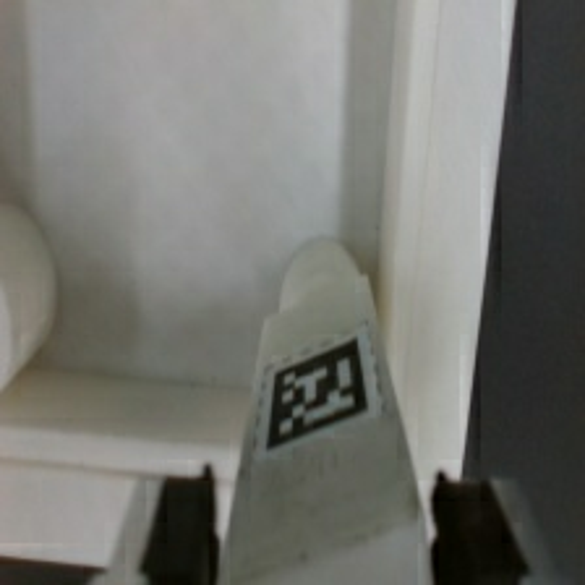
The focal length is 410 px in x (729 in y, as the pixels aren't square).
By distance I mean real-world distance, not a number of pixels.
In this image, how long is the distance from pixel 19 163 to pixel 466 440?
181 mm

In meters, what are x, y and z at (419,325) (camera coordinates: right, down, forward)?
(0.039, 0.007, 0.131)

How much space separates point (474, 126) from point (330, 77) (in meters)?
0.049

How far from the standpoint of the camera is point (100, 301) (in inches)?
6.26

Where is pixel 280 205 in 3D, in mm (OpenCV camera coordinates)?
(-6, -17, 152)

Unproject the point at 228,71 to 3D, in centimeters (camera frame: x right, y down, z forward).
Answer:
(-2.4, -4.3, 14.4)

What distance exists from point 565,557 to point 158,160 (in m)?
0.193

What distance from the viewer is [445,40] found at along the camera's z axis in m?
0.117

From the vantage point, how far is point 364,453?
7.5 centimetres

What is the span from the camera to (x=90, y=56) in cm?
14.4

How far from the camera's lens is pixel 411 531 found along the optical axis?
2.52 inches

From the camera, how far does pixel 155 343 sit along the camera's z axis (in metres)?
0.162

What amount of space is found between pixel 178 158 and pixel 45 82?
0.157 ft

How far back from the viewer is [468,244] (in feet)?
0.414

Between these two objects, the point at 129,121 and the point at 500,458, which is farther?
the point at 500,458

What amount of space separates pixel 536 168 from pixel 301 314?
0.097 metres

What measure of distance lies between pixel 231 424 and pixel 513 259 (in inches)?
4.38

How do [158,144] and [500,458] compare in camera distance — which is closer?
[158,144]

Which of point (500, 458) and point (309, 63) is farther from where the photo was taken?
point (500, 458)

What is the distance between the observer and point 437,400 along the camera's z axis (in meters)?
0.135

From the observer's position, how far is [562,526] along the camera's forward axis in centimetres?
17.6
